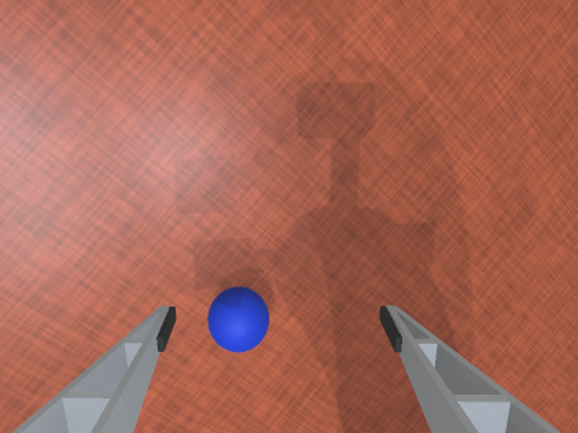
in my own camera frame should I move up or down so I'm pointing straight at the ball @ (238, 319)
Down.
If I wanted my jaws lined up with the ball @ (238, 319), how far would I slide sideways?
Best guess: 0.016 m left.
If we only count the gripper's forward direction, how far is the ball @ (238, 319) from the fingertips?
Something like 0.044 m.
